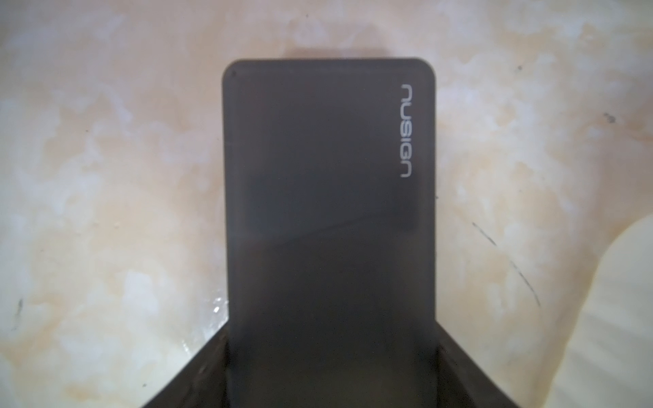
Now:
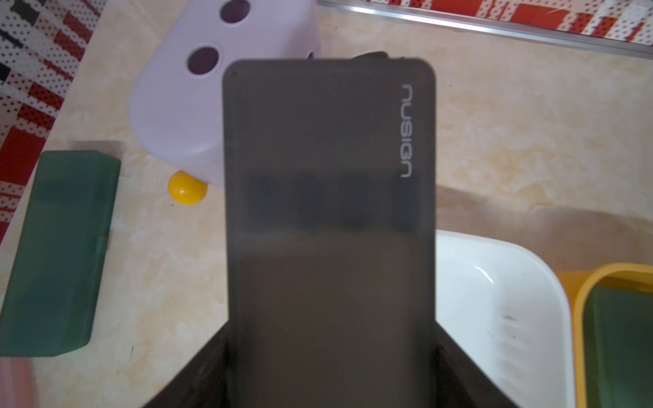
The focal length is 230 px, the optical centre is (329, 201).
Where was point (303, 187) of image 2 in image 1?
moved
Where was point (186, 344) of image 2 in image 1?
[145, 320]
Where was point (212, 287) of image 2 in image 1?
[215, 208]
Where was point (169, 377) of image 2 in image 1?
[104, 380]
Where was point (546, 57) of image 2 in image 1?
out of view
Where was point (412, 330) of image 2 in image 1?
moved
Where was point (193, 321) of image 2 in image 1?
[165, 274]
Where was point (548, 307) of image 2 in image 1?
out of view
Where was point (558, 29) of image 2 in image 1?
out of view
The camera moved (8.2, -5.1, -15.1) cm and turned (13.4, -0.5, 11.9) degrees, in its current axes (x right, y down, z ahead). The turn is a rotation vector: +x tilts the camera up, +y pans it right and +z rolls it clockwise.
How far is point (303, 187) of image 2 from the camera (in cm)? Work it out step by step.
In image 1: it moved, so can't triangulate
Estimated depth ≈ 7.3 cm
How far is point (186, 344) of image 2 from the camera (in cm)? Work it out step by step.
In image 1: (145, 320)
Lens distortion: small, but non-square pixels can throw off triangulation
Estimated depth ≈ 23.8 cm
